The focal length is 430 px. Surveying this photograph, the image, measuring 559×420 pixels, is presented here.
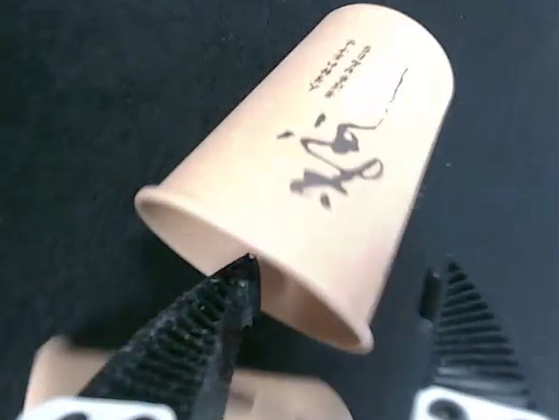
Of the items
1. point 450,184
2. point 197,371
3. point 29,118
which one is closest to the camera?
point 197,371

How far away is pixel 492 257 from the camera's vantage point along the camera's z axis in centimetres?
21.8

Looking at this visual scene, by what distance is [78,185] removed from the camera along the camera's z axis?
0.132m

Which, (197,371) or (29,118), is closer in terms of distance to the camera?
(197,371)

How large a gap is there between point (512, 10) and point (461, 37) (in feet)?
0.125

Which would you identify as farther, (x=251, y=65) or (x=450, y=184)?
(x=450, y=184)

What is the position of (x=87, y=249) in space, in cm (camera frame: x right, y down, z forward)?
(-5.8, 1.2, 13.5)

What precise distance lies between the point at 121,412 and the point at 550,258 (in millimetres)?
247

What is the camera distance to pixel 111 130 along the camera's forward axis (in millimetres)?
134

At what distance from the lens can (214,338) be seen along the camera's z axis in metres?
0.101

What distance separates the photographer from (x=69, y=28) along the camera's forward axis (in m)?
0.127

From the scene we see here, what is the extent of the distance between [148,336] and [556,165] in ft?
0.769

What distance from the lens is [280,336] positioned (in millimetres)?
167

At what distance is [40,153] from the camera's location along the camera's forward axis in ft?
0.417

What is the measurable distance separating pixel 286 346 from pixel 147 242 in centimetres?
6.8

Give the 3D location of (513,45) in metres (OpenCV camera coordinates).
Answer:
(0.115, -0.080, 0.208)

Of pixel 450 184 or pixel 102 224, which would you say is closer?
pixel 102 224

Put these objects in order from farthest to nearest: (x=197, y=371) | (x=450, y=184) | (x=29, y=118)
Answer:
(x=450, y=184) → (x=29, y=118) → (x=197, y=371)

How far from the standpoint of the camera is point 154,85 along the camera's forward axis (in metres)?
0.138

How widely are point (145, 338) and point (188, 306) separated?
0.013 m

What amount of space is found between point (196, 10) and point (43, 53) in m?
0.047

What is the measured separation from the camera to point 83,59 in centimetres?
12.9

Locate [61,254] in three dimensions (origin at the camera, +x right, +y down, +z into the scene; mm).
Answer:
(-65, 13, 132)
